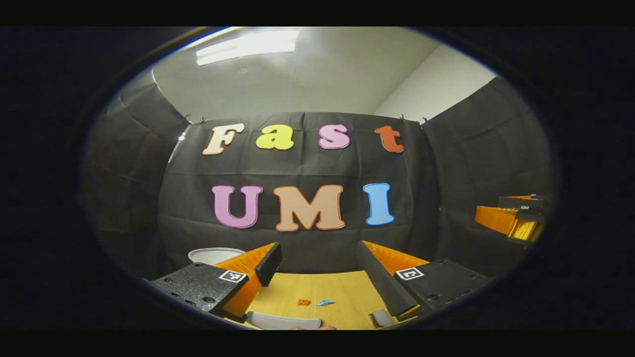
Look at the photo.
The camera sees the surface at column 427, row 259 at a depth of 66.6 centimetres.
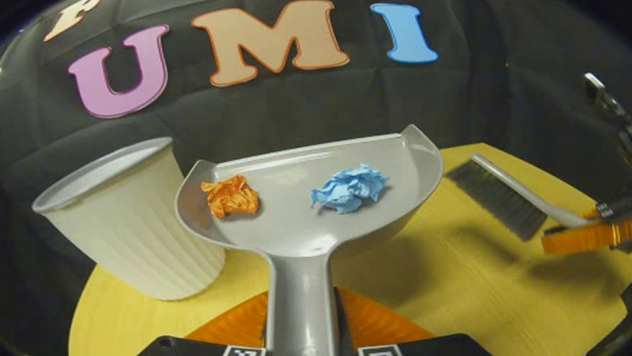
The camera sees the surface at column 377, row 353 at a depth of 6.3 centimetres.
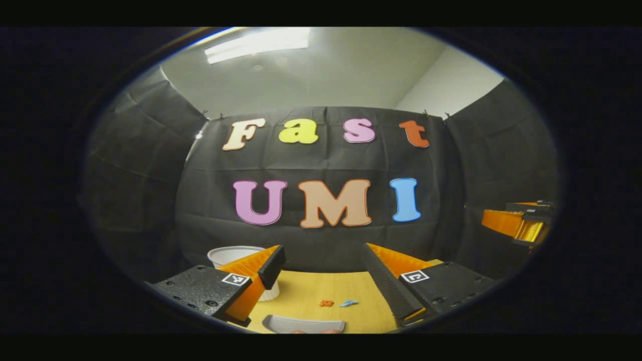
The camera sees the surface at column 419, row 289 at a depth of 4.9 centimetres.
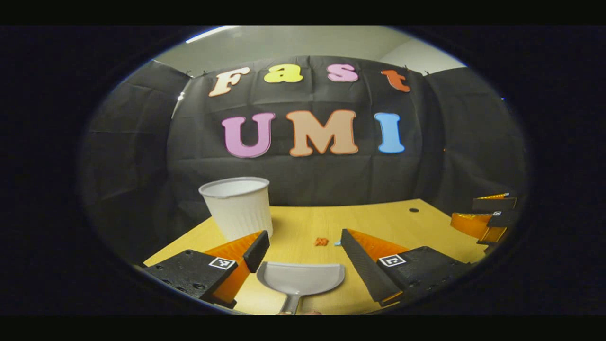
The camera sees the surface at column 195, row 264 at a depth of 5.8 centimetres.
